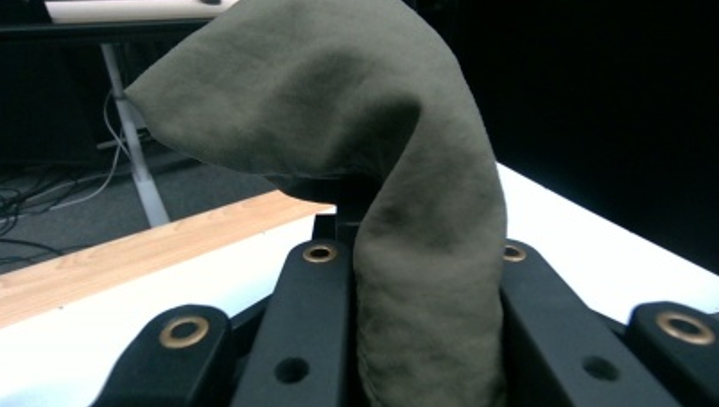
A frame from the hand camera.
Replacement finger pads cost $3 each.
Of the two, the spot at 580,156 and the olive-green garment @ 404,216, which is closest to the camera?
the olive-green garment @ 404,216
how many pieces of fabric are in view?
Just one.
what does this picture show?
A close-up from a gripper camera of a drab green cloth between black fingers, above a white work surface.
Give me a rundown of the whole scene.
An olive-green cloth is held up between black gripper fingers and flops over to the left. Below it is a white surface with a light wood strip along its left side. Behind that there's a dark floor with loose cables and a grey metal leg.
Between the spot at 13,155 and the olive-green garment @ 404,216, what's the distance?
It comes to 2.03 m.
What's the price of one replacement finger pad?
One pad costs $3.
